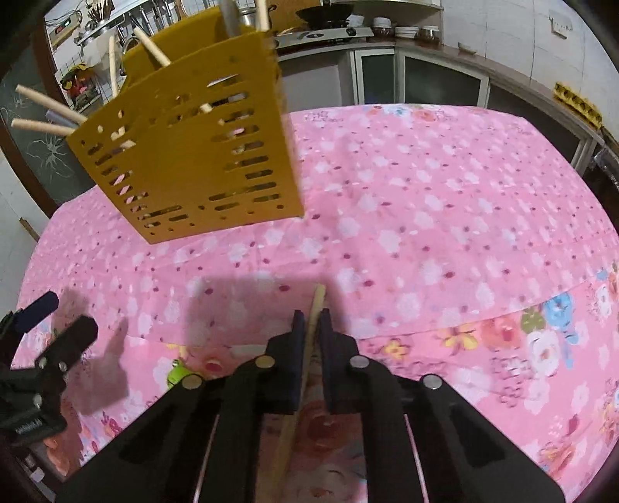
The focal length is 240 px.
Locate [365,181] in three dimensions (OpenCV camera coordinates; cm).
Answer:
(4.5, -5.9, 18.4)

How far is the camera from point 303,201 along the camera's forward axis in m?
0.18

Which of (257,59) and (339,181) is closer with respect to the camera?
(257,59)

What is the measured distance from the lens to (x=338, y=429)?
0.10m

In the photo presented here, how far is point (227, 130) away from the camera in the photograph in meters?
0.12

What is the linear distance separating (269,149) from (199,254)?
3.72 inches

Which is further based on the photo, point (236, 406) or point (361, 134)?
point (361, 134)

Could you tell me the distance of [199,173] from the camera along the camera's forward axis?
13.6 cm

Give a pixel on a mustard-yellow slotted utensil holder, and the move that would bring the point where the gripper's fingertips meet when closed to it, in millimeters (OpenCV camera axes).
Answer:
(194, 155), offset (-72, -96, -6)

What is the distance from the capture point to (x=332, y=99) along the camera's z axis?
103.0 cm

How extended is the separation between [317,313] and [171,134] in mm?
133

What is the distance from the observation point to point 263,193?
6.10 inches

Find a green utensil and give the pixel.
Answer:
[178, 377]

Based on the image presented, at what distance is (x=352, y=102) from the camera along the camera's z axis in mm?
1037

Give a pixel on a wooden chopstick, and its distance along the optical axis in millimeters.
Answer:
(316, 300), 132 millimeters

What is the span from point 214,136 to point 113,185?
0.10m

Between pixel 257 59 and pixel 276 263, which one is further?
pixel 276 263

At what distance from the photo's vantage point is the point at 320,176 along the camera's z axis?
0.641 feet

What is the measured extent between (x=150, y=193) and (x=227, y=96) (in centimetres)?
9.3

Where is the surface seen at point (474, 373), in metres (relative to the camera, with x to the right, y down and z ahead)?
(0.090, 0.065, 0.095)
